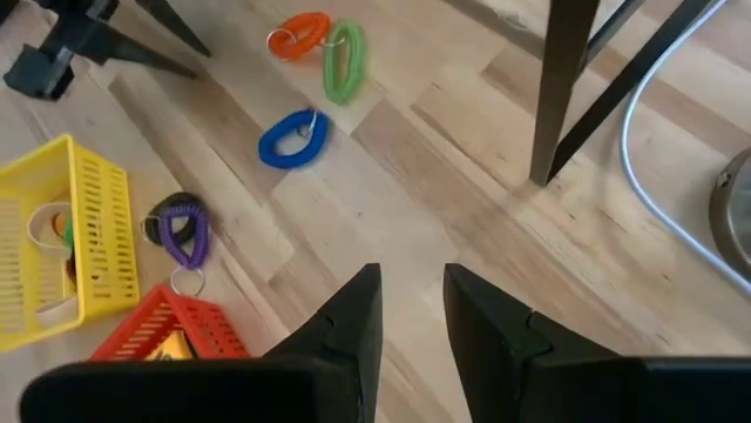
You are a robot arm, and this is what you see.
If you kept only the pixel columns with index below width / 2, would the part of the red basket at pixel (168, 311) still be visible? yes
Should a centred tool travel away from or towards the right side of the frame to grab the red basket at pixel (168, 311)? away from
With image x growing to the right, if the target is the purple coil at pixel (185, 210) and the gripper is at the green coil at pixel (343, 87), is the error (target x minus gripper x) positive or negative? negative
If a robot mixed up left and right and fetched what it thought was the right one of the orange coil at pixel (311, 22) and the purple coil at pixel (185, 210) in this image, which would it bring, the orange coil at pixel (311, 22) or the purple coil at pixel (185, 210)? the purple coil
